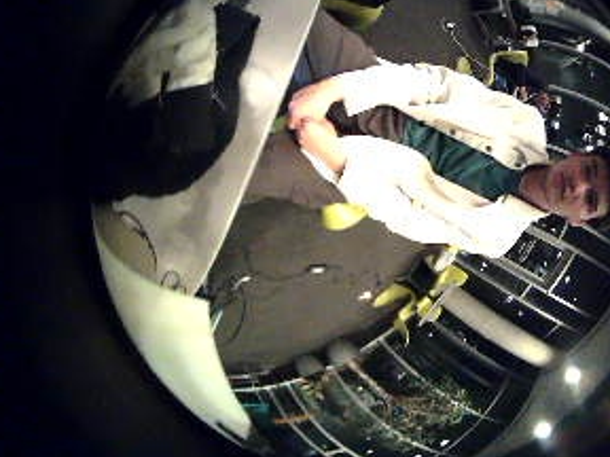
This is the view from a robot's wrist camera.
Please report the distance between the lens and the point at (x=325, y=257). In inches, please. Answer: around 54.8 inches
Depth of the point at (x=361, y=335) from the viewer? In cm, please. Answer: around 290.2 centimeters
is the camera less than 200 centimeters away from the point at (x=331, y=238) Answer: yes
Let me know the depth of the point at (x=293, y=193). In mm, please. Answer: around 390 millimeters
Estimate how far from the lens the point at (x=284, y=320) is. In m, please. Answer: around 1.720 meters
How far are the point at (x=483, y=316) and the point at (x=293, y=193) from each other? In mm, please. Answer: around 3732 millimeters
